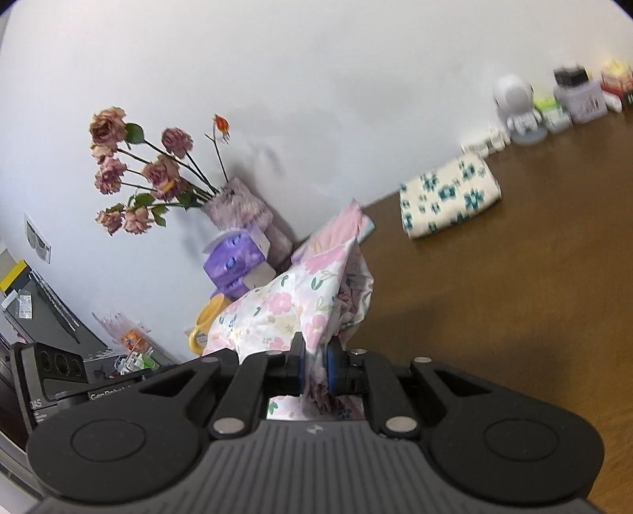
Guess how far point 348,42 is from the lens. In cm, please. About 46.2 centimeters.
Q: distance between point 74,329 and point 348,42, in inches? About 120.2 inches.
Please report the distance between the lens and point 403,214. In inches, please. About 17.4 inches.
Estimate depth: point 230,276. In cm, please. About 62.7 centimeters.
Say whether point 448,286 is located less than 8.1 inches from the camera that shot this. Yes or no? No.
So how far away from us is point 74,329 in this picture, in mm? About 2075 millimeters.
